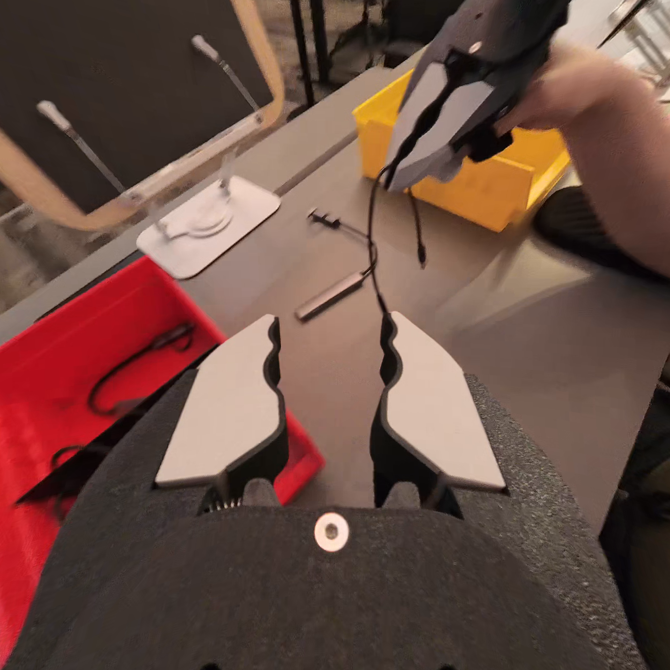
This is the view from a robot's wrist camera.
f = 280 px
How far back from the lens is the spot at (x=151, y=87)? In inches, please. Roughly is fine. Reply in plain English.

Measured from the camera, the spot at (x=151, y=87) is 12 in away.

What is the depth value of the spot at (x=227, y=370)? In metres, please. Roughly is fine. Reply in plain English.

Measured from the camera, the spot at (x=227, y=370) is 0.09 m away.

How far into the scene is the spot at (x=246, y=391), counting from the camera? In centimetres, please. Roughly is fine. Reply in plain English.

The estimated depth of the spot at (x=246, y=391) from the camera is 8 cm.

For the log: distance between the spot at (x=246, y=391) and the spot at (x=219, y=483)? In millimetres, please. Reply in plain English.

Going straight from the spot at (x=246, y=391) to the spot at (x=219, y=483) covers 27 mm.

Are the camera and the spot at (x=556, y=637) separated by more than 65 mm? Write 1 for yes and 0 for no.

0

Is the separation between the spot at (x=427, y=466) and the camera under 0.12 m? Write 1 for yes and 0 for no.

1

